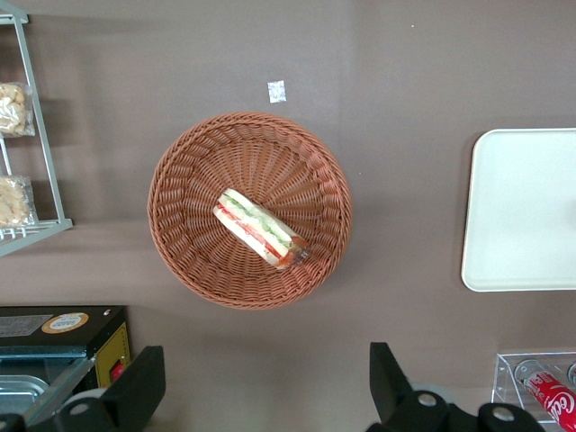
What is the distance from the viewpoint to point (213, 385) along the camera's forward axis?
0.634 meters

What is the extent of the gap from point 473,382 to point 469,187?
0.361 meters

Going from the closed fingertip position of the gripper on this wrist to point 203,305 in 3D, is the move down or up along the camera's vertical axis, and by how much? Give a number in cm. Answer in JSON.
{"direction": "down", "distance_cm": 9.2}

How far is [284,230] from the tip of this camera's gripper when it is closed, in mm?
299

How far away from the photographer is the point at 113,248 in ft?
1.893

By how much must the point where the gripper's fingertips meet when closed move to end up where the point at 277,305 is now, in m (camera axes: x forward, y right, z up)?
(0.375, -0.008, -0.077)

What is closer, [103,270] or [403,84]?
[403,84]

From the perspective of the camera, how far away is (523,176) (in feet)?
1.794

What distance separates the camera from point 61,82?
519mm

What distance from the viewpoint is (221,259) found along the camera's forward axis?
1.858 ft

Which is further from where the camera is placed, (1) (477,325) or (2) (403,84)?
(1) (477,325)

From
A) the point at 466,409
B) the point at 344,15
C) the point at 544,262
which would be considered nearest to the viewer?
the point at 344,15

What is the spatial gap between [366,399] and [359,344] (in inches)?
4.52

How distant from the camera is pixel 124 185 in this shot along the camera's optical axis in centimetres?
55.3

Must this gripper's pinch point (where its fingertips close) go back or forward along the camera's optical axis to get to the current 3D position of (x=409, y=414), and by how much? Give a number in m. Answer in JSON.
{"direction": "back", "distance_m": 0.069}

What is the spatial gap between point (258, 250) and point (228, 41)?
30.8cm

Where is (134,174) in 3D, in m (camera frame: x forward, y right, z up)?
(0.549, -0.247, 0.075)

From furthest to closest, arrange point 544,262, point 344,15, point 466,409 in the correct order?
point 466,409
point 544,262
point 344,15

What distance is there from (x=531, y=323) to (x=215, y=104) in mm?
647

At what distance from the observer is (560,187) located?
55.2 centimetres

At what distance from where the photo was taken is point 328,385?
63.3cm

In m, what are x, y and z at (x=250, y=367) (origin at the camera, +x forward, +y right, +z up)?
(0.625, -0.072, -0.263)

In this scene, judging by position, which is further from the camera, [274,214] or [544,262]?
[544,262]

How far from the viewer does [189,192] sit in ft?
1.773

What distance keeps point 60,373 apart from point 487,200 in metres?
0.675

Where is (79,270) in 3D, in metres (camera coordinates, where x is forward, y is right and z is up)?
(0.585, -0.356, -0.083)

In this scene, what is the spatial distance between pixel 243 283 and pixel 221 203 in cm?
14.0
